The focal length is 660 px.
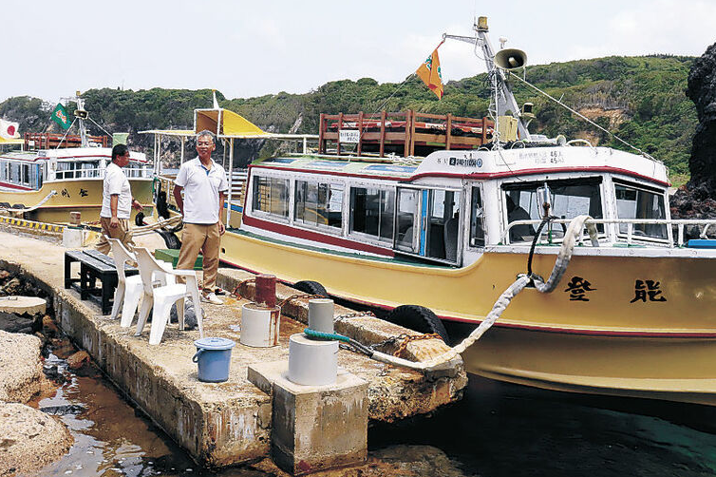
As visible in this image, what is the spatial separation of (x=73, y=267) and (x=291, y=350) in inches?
304

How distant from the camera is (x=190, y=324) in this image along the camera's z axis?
746cm

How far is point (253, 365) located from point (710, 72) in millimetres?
27593

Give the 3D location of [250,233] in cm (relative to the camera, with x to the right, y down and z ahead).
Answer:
(-206, -10, 1280)

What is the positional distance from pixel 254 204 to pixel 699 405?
845 centimetres

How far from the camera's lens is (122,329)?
7125mm

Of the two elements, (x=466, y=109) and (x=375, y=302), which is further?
(x=466, y=109)

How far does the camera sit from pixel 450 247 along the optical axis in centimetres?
835

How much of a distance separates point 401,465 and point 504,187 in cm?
361

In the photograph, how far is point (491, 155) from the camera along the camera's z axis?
308 inches

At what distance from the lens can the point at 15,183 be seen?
27610 millimetres

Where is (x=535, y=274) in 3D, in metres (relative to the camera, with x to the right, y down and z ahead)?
(1.91, 0.38, 7.05)

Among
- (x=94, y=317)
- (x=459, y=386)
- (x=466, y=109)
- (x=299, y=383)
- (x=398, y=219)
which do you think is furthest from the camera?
(x=466, y=109)

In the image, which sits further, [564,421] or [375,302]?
[375,302]

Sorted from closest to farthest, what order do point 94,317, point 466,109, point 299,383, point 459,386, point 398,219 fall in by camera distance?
point 299,383, point 459,386, point 94,317, point 398,219, point 466,109

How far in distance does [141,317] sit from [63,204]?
1900 centimetres

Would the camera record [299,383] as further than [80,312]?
No

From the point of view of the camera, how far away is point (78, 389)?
6.95 meters

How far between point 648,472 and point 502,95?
18.2 ft

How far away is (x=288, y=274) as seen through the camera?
1111 cm

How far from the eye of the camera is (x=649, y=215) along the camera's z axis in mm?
8275

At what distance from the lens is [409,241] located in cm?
896

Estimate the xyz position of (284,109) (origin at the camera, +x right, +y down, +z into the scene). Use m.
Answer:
(-7.97, -14.01, 72.14)
